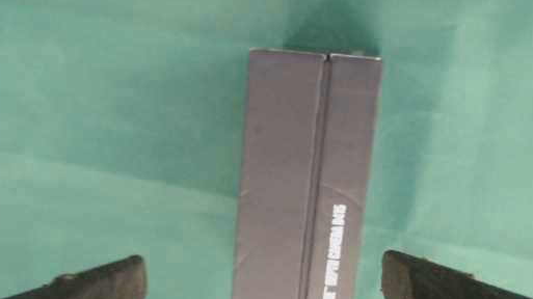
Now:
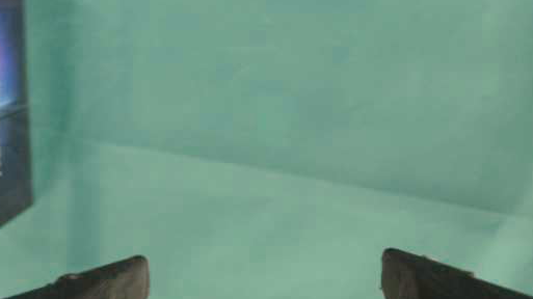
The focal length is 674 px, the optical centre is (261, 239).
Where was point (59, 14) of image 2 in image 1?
[425, 100]
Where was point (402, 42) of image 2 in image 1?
out of view
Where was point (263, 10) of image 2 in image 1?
out of view
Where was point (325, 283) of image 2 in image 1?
out of view
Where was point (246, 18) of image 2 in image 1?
out of view
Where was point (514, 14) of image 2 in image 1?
out of view
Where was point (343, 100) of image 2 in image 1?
out of view
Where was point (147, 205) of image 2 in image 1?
out of view
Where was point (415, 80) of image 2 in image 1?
out of view
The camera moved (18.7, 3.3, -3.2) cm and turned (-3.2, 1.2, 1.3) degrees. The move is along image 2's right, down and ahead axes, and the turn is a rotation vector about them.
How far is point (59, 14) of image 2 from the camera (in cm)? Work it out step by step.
Same point in image 1: (425, 100)
Lens distortion: small
Without the rotation = (425, 100) rotated by (3.2, -1.2, -1.3) degrees = (409, 57)
Parallax in x = 409 − 59 = 350 px
Pixels from centre = 409 − 261 = 148 px
Depth = (focal length × move right − pixels from centre × move ahead) / parallax = (674 × 18.7 − 148 × (-3.2)) / 350 = (12603.8 − (-473.6)) / 350 = 13077.4 / 350 = 37.4 cm
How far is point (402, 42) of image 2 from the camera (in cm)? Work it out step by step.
Same point in image 1: out of view, so can't triangulate
Depth by eye ≈ 35.1 cm
